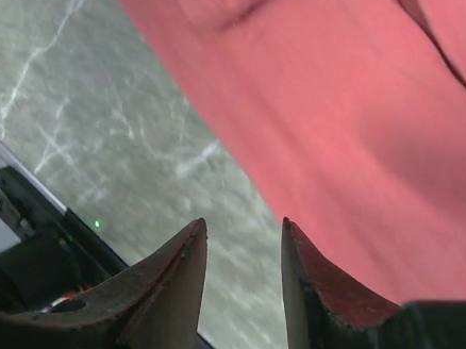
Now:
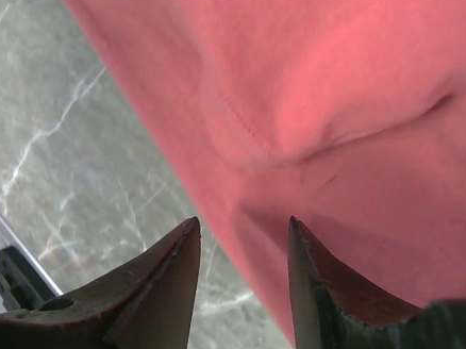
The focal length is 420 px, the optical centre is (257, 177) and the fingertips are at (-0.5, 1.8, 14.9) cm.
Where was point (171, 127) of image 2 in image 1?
[151, 17]
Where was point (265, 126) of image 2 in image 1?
out of view
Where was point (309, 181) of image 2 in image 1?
[250, 35]
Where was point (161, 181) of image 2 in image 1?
[142, 68]
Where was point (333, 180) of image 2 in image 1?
[263, 31]
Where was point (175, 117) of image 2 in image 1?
[153, 9]
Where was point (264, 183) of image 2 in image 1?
[218, 41]
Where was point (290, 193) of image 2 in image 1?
[236, 46]
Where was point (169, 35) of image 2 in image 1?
out of view
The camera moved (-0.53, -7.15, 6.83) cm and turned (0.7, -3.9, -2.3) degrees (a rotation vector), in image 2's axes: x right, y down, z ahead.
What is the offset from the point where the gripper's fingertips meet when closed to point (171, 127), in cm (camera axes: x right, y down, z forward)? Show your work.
Same point in image 1: (151, 17)
Lens distortion: small
Corrected for the turn = (151, 17) rotated by (-0.7, 3.9, 2.3) degrees = (188, 22)
Shift in y = 22 - 127 = -105 px
Pixels from centre = 22 - 177 = -155 px
Depth = (focal length × move down - pixels from centre × move ahead) / shift = (420 × (-7.15) - (-155) × 6.83) / (-105) = (-3003 - (-1058.65)) / (-105) = -1944.35 / (-105) = 18.5 cm
Right of the camera = (x - centre x) × depth / focal length = (171 - 257) × 18.5 / 420 = -3.8 cm
Down from the camera = (y - centre y) × depth / focal length = (127 - 177) × 18.5 / 420 = -2.2 cm
Offset = (right, down, depth) - fingertips = (-3.8, -2.2, 18.5) - (-0.5, 1.8, 14.9) = (-3.3, -4.0, 3.6) cm
Would closing now pinch that exact spot? no
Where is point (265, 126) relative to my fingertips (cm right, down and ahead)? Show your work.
Same point in image 1: out of view, so can't triangulate
Depth by eye ≈ 12.5 cm
Right of the camera = (x - centre x) × depth / focal length = (265 - 257) × 12.5 / 420 = 0.2 cm
Down from the camera = (y - centre y) × depth / focal length = (126 - 177) × 12.5 / 420 = -1.5 cm
Offset = (right, down, depth) - fingertips = (0.2, -1.5, 12.5) - (-0.5, 1.8, 14.9) = (0.7, -3.3, -2.4) cm
Would closing now pinch that exact spot? no
